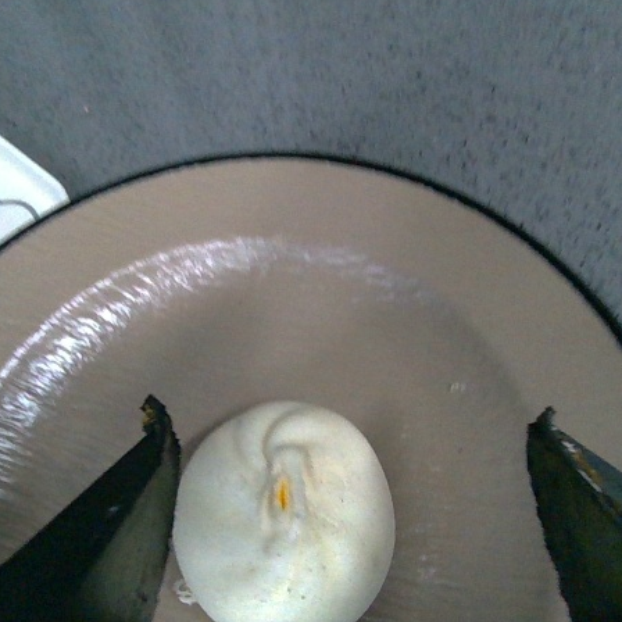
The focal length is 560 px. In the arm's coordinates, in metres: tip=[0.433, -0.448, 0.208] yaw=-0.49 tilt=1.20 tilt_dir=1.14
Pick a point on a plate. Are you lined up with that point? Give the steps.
Plate: pixel (217, 288)
Where the gripper would land, going straight down: (353, 501)
Error right in the picture ≈ -0.043 m
Error up in the picture ≈ 0.081 m
Picture right, in the arm's axes = (cos(yaw), sin(yaw)) = (cos(-0.49), sin(-0.49)) = (0.882, -0.471)
Picture up, in the arm's axes = (-sin(yaw), cos(yaw)) = (0.471, 0.882)
Move = error right × picture right + error up × picture up = -0.043 × (0.882, -0.471) + 0.081 × (0.471, 0.882) = (0.000, 0.092) m
Goal = tip + move = (0.433, -0.448) + (0.000, 0.092) = (0.433, -0.356) m
Length of the move = √(0.000² + 0.092²) = 0.092 m
Lined up (within 0.02 m)? 0.092 ≥ 0.02, so no
